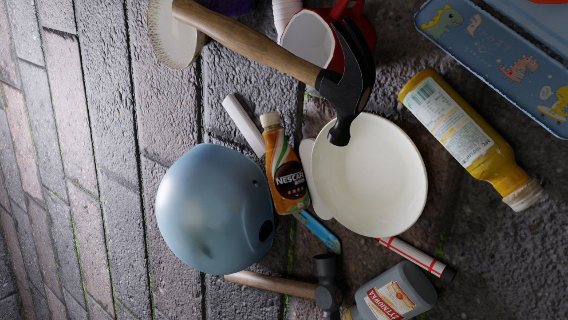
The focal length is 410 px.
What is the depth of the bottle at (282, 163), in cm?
66.8
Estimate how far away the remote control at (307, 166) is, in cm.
65.6
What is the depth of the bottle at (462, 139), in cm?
46.5
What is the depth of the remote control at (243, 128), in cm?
73.5
